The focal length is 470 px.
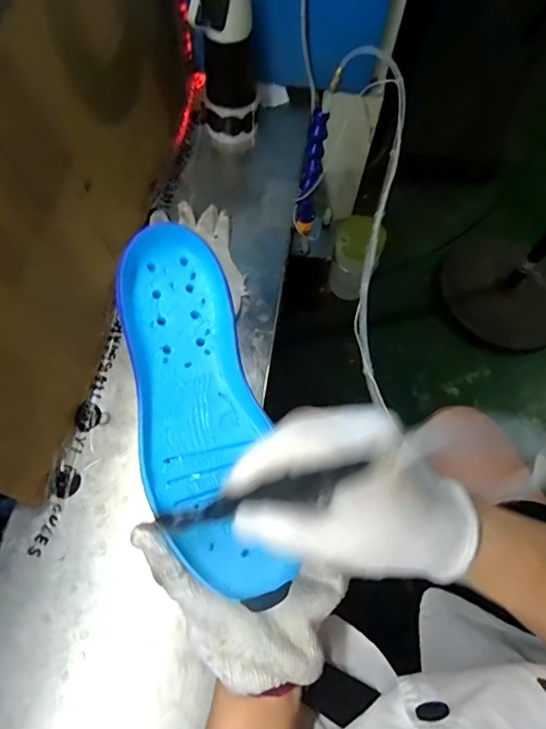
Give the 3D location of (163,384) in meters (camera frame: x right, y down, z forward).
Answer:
(-0.076, 0.014, 0.325)

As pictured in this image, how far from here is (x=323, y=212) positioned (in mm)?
766

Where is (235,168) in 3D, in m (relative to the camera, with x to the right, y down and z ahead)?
(-0.062, -0.321, 0.774)

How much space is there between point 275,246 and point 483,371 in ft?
3.29

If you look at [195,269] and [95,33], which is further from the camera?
[95,33]

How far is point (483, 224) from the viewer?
60.39 inches

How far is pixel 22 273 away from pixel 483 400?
4.384 feet

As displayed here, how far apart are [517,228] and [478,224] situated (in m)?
0.13

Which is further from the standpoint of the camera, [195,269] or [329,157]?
[329,157]

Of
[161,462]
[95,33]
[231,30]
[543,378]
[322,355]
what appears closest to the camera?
[161,462]

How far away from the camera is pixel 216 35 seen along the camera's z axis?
0.60 metres

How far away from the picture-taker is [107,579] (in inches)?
19.22

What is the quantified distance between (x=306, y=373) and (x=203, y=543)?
31.86 inches

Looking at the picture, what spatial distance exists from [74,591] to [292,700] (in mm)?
275

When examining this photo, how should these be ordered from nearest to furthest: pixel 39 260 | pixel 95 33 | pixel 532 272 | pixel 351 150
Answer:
pixel 39 260 → pixel 95 33 → pixel 351 150 → pixel 532 272

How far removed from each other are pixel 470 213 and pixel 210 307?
56.46 inches

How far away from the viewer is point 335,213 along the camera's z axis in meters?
1.04

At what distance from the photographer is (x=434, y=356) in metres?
1.44

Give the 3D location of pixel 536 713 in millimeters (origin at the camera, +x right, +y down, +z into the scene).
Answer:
(135, 179, 240)

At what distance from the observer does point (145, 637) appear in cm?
46.8

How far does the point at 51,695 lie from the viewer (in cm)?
45.3

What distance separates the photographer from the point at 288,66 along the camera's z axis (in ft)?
2.38

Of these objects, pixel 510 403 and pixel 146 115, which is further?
pixel 510 403
